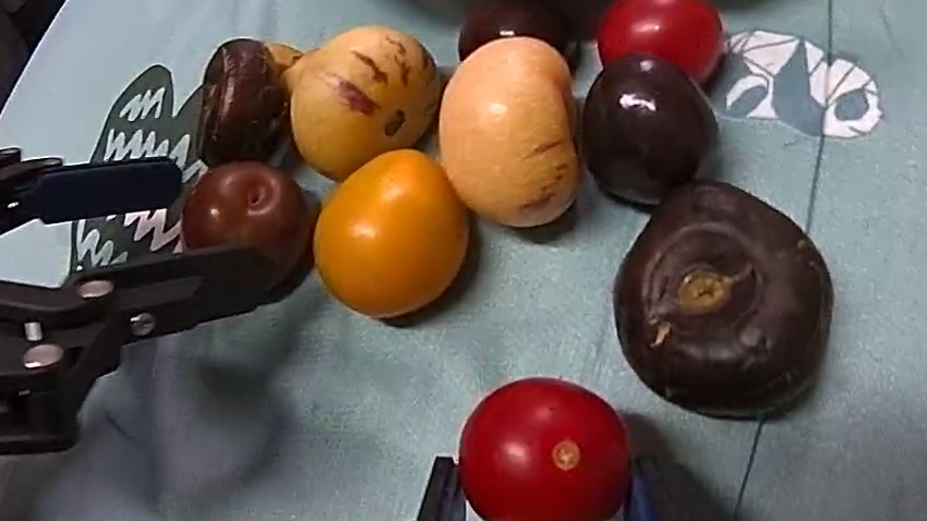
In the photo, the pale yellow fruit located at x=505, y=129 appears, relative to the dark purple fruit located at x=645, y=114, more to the left.
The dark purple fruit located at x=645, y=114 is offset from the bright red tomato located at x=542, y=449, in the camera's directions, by 2 cm to the right, 6 cm up and 3 cm forward.
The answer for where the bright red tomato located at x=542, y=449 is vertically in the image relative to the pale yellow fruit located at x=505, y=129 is down.
